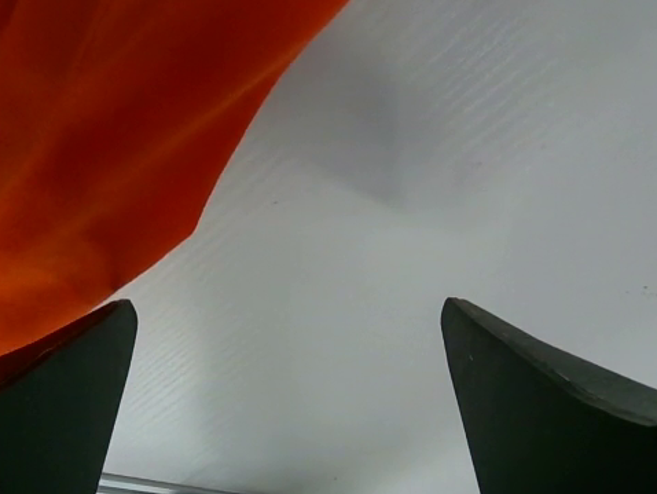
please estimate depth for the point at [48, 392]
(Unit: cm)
The point at [48, 392] sits about 9.6 centimetres away.
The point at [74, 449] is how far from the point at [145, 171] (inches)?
About 2.4 inches apart.
